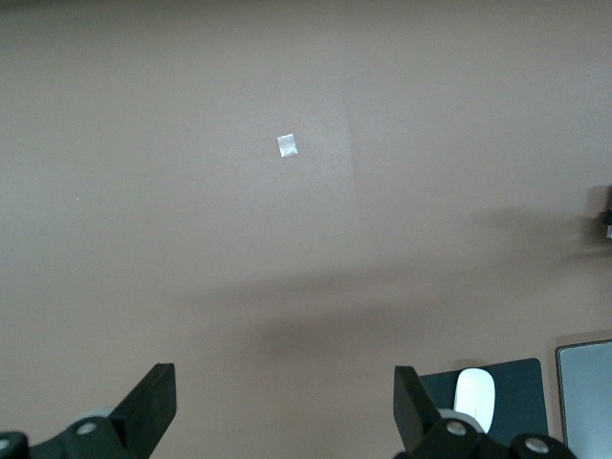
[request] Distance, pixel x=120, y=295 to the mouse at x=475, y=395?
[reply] 566 millimetres
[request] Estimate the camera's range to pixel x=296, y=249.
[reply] 559 millimetres
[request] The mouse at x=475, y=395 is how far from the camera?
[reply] 563 millimetres
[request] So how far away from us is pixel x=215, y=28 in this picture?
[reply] 528 millimetres
